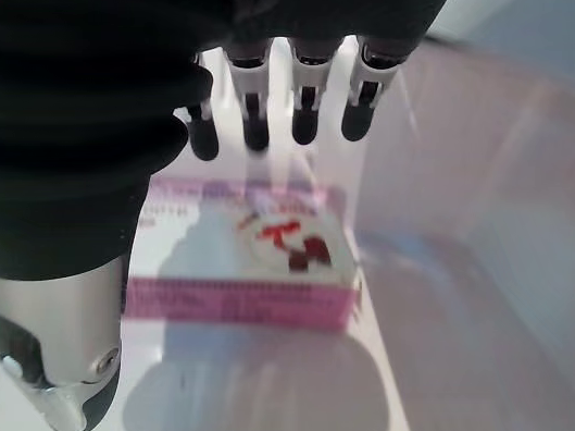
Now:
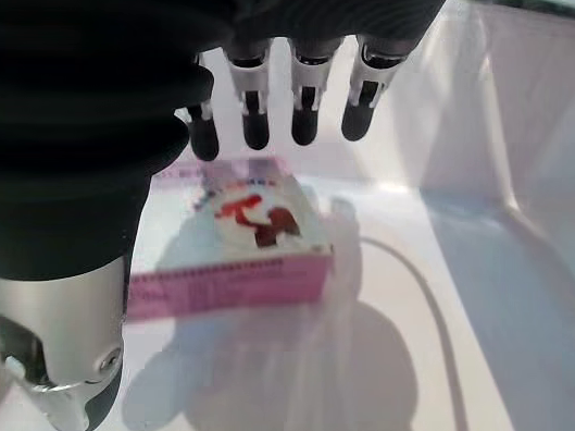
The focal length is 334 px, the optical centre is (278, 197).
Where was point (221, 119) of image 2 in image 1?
hidden
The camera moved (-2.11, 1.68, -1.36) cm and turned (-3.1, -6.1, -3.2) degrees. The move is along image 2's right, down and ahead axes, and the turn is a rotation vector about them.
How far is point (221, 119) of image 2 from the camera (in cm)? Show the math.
In image 1: hidden, so can't triangulate
Depth by eye ~ 21.8 cm
